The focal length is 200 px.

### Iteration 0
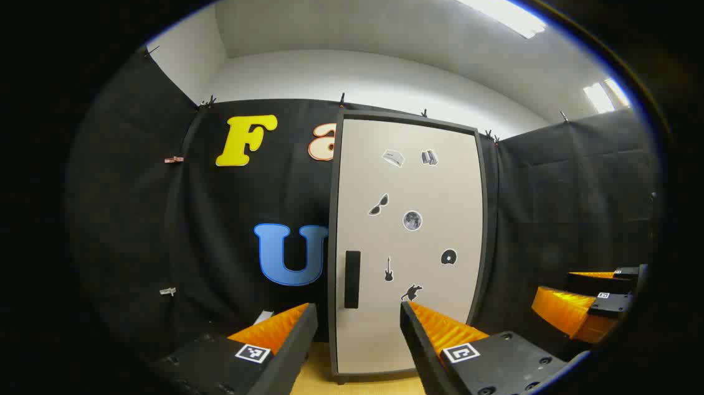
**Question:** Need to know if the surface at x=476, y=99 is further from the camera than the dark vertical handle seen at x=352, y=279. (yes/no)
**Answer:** Yes.

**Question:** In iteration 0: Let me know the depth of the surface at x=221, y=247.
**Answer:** Roughly 0.764 meters.

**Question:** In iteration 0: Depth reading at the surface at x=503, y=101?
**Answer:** Roughly 1.116 meters.


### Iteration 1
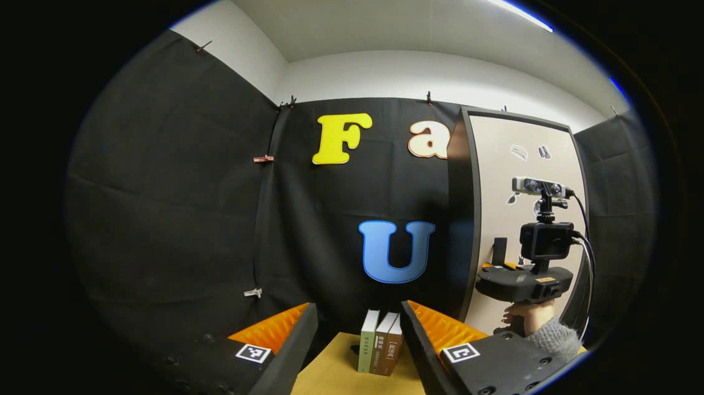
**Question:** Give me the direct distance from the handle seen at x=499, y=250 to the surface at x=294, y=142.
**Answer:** Roughly 1.040 meters.

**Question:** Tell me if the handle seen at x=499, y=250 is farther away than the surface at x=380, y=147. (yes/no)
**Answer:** No.


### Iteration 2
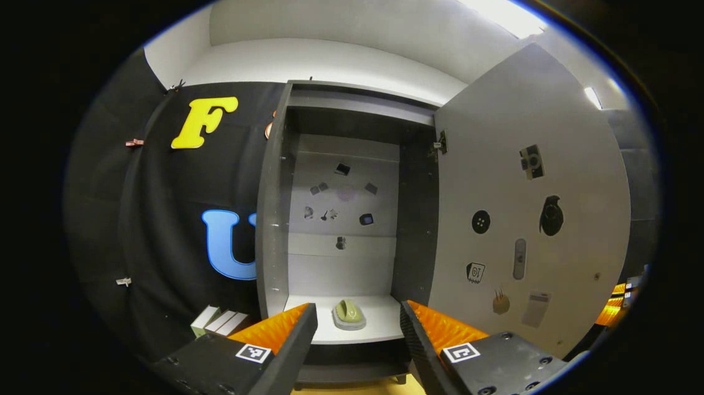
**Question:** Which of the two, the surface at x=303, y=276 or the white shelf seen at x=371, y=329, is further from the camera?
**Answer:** The surface at x=303, y=276.

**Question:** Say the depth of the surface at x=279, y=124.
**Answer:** Roughly 0.360 meters.


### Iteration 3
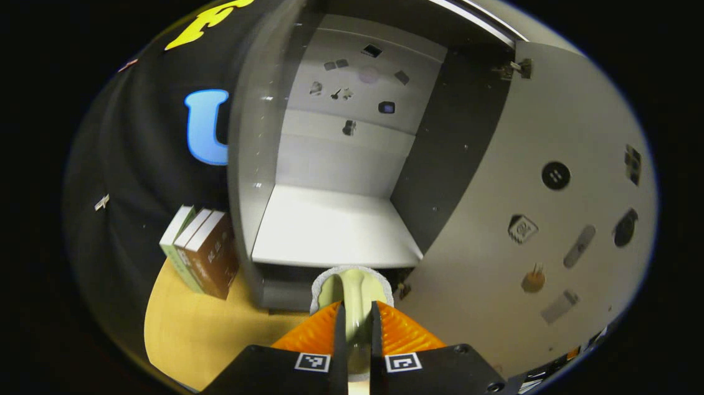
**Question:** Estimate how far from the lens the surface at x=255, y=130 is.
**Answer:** Roughly 0.264 meters.

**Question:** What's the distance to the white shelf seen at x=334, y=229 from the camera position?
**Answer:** Roughly 0.441 meters.


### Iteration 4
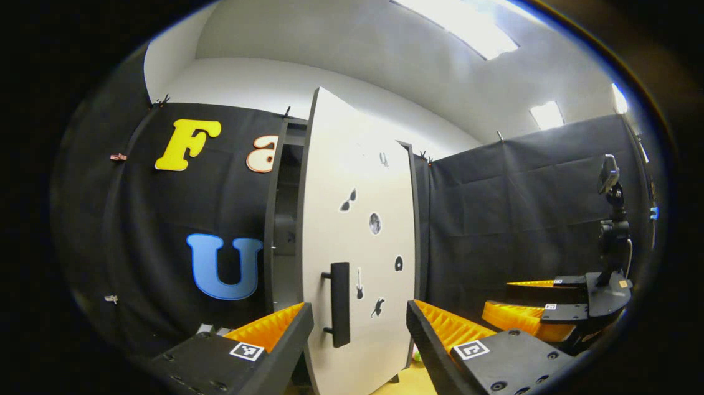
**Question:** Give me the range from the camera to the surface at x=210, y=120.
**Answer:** Roughly 0.808 meters.

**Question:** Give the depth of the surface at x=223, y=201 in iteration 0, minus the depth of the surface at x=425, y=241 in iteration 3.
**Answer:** 0.390 meters.

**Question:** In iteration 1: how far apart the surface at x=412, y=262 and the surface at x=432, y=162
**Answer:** Roughly 0.546 meters.

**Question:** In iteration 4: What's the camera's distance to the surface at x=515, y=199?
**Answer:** Roughly 0.984 meters.

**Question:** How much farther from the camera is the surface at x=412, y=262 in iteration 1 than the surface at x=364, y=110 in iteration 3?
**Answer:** 0.349 meters.

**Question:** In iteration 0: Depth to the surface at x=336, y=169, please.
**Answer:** Roughly 0.447 meters.

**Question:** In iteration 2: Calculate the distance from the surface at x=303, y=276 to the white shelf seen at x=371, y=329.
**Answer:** Roughly 0.307 meters.

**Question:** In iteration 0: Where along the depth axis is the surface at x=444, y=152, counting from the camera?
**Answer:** Roughly 0.453 meters.

